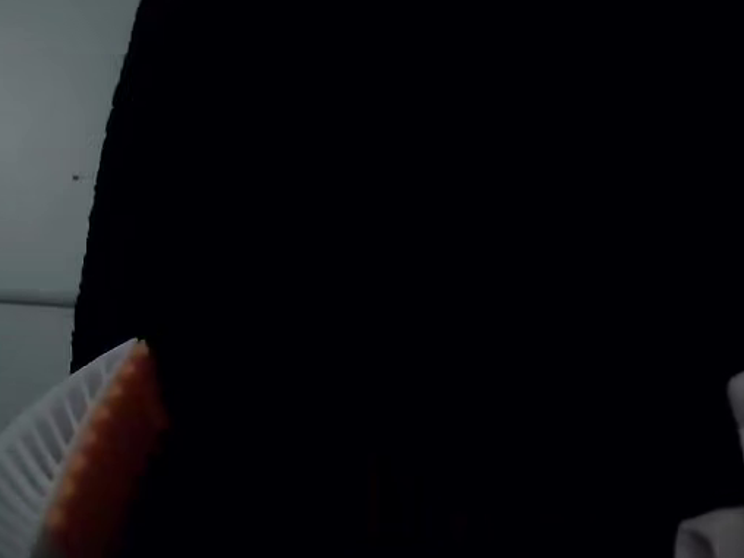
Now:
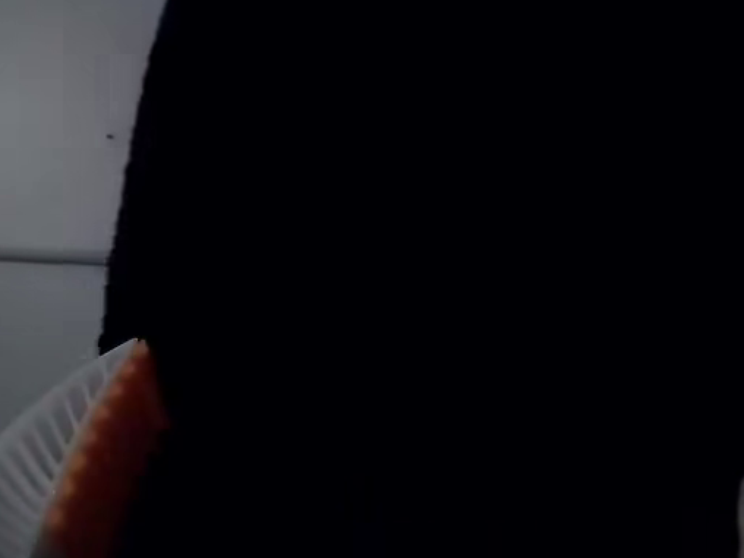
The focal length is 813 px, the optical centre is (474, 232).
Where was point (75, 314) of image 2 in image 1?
[46, 356]
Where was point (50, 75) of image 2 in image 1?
[15, 113]
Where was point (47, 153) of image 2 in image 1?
[14, 193]
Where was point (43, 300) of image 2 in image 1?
[15, 342]
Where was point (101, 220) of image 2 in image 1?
[68, 263]
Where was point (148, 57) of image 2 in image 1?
[109, 97]
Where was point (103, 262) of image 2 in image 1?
[71, 306]
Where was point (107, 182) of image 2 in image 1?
[73, 225]
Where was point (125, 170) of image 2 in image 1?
[89, 214]
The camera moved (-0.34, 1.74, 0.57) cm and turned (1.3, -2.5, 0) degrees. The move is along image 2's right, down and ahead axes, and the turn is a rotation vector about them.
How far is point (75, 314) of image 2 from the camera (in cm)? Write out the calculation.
In image 1: (46, 356)
Lens distortion: too large to triangulate
Depth ≈ 19.7 cm
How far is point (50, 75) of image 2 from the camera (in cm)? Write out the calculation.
In image 1: (15, 113)
Lens distortion: too large to triangulate
Depth ≈ 23.2 cm
